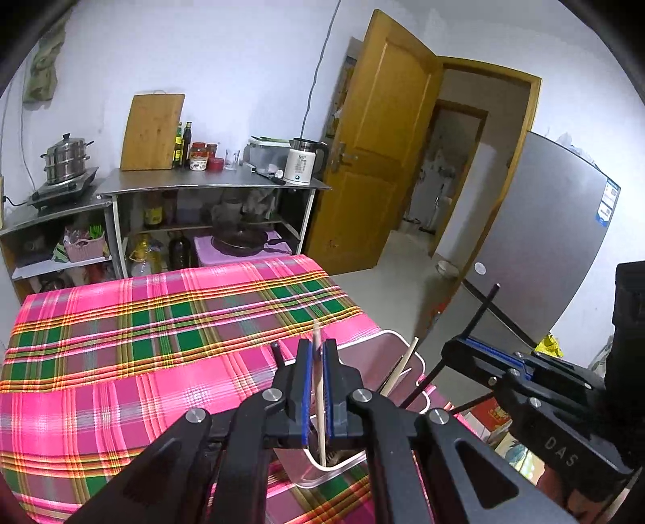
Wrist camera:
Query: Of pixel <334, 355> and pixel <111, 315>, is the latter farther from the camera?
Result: yep
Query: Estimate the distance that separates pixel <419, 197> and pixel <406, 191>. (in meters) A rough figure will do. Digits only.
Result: 1.8
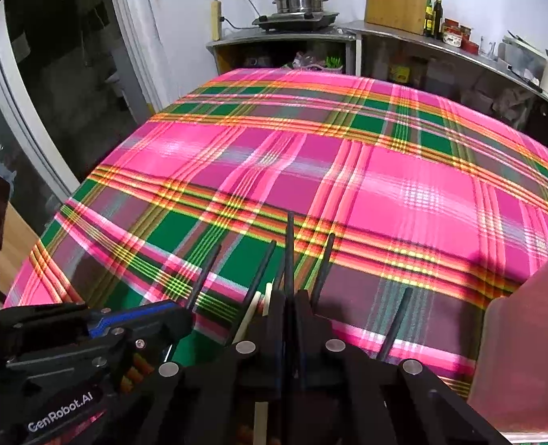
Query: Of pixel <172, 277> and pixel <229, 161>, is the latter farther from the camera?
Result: yep
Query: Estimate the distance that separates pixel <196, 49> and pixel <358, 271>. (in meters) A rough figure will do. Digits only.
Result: 1.3
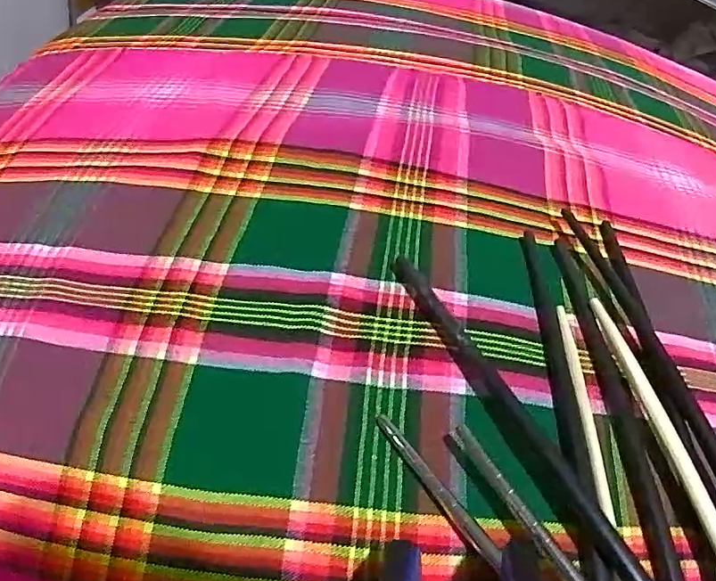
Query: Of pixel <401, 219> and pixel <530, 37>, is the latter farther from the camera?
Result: yep
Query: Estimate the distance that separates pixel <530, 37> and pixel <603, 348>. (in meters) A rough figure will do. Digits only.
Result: 0.3
